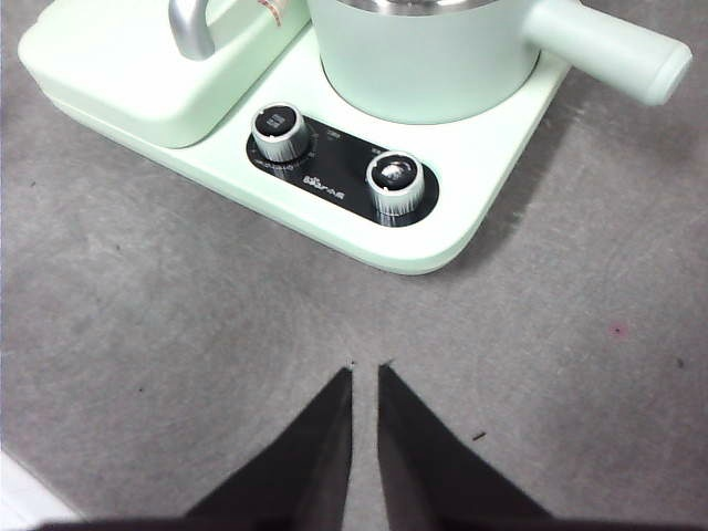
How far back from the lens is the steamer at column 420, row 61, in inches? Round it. Around 11 in
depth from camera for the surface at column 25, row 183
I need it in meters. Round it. Around 0.42 m
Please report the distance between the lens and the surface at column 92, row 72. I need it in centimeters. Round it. Around 34 cm
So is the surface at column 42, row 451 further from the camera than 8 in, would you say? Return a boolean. True
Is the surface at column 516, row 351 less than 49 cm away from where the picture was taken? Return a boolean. True
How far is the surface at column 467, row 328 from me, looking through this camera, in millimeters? Around 318 mm
